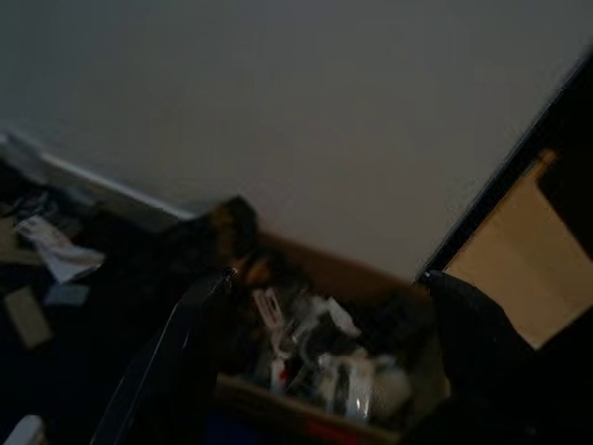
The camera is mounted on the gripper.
The camera sees point x=187, y=210 at a depth of 742 millimeters.
The distance between the lens and point x=114, y=195 is 774 millimeters.
The depth of point x=176, y=261 is 554 millimeters.
Between point x=402, y=302 and point x=440, y=126, the more distant from the lens is point x=402, y=302.
